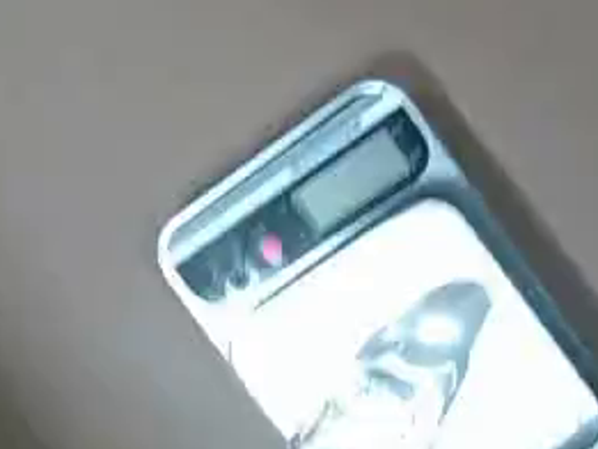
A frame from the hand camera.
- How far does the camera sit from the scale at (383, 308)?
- 15.8 in.
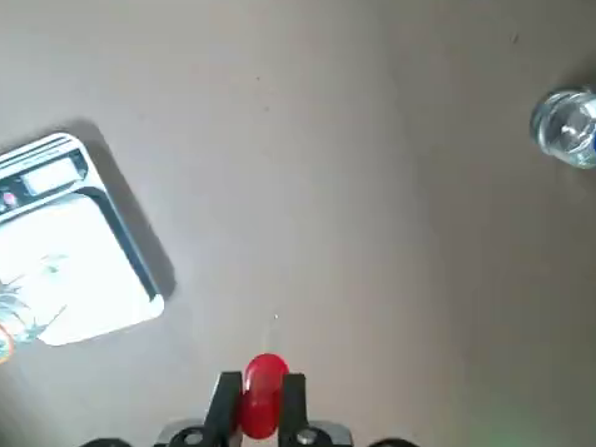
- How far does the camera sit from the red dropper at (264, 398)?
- 5.7 in.
